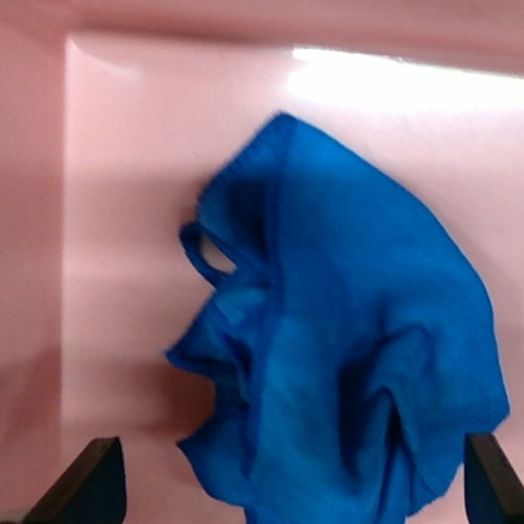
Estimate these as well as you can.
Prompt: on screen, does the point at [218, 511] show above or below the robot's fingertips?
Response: below

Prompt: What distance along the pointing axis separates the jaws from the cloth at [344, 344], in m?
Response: about 0.045 m

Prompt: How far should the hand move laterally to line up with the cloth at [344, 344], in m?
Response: right 0.016 m

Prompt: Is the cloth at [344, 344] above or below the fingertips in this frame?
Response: above

